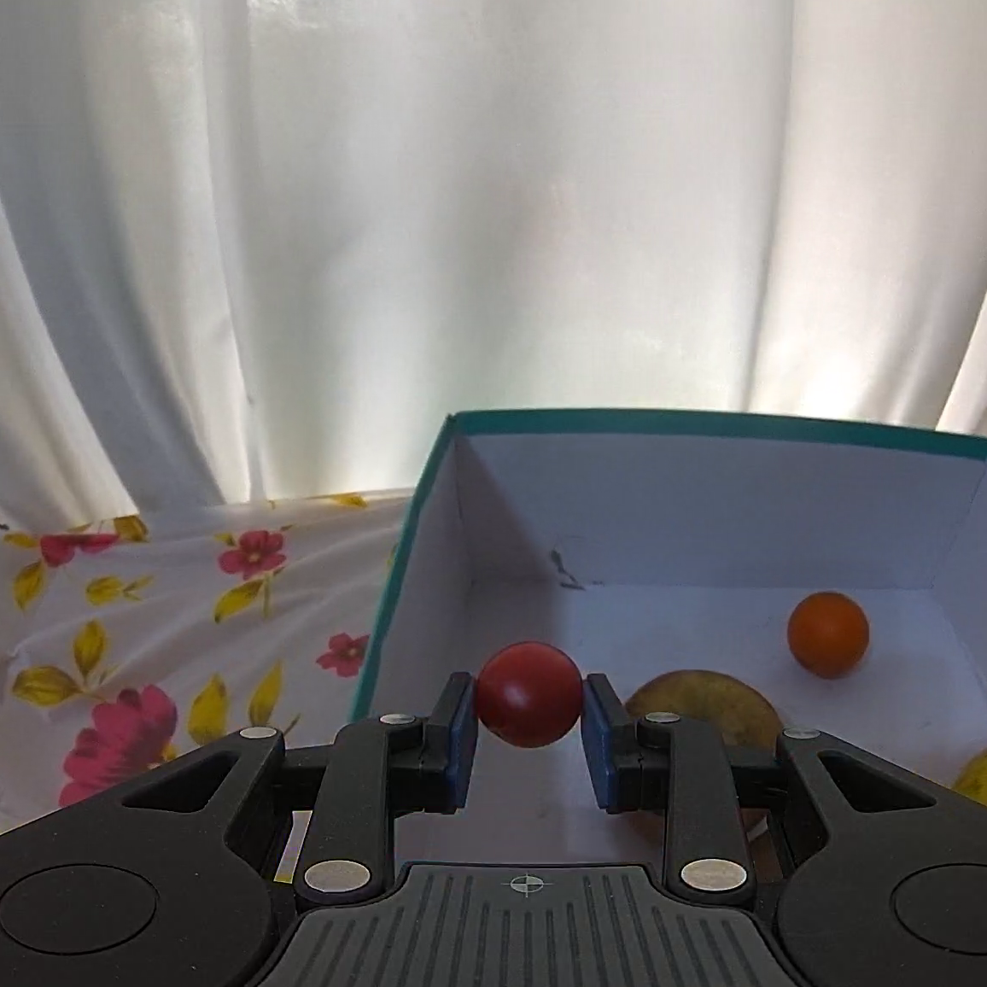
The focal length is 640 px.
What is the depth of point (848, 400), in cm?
40.3
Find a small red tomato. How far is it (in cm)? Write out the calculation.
Pixel: (529, 691)
Endpoints: (528, 642), (528, 747)
Size in pixels = 747 - 642 = 105 px
Actual size: about 2.4 cm
Distance = focal length * actual size / size in pixels = 640 * 2.4 / 105 = 14.6 cm
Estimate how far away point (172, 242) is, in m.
0.274
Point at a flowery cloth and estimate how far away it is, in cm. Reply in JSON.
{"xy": [12, 675], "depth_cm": 26.3}
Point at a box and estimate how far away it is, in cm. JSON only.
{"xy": [648, 545], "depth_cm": 32.4}
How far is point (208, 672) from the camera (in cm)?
30.6
